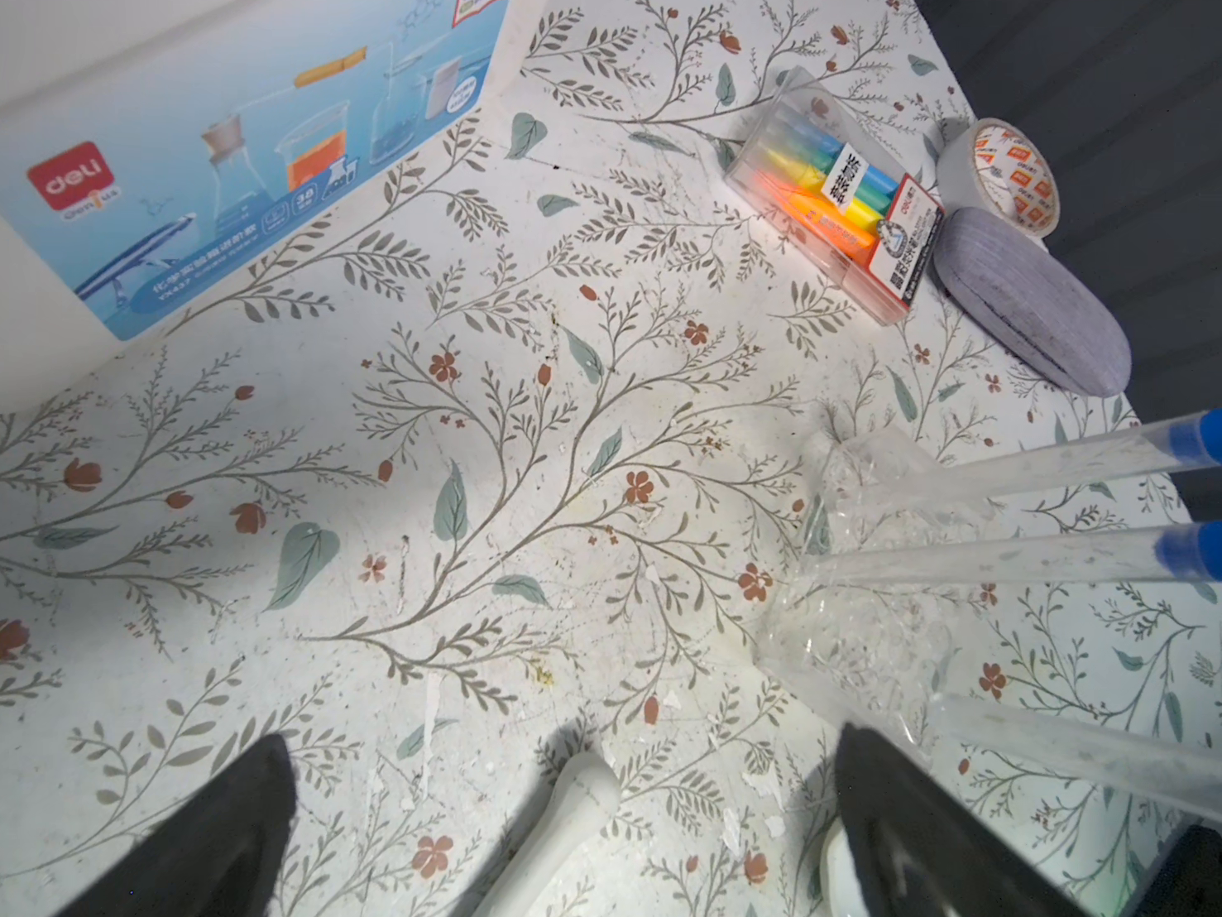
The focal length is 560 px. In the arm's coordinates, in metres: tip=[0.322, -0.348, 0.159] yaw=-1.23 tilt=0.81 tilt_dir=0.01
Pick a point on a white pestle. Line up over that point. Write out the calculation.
White pestle: at (584, 801)
Spot straight below the gripper: (444, 686)
Gap right in the image ~ 0.051 m
Gap up in the image ~ -0.038 m
Image right, in the arm's axes = (cos(yaw), sin(yaw)) = (cos(-1.23), sin(-1.23)) = (0.334, -0.942)
Image up, in the arm's axes = (-sin(yaw), cos(yaw)) = (0.942, 0.334)
Move = gap right * image right + gap up * image up = 0.051 * (0.334, -0.942) + (-0.038) * (0.942, 0.334) = (-0.019, -0.061) m
Goal = tip + move = (0.322, -0.348) + (-0.019, -0.061) = (0.303, -0.409) m
Length of the move = sqrt((-0.019)**2 + (-0.061)**2) = 0.064 m
Lined up before the move (within 0.02 m)? 0.064 >= 0.02, so no
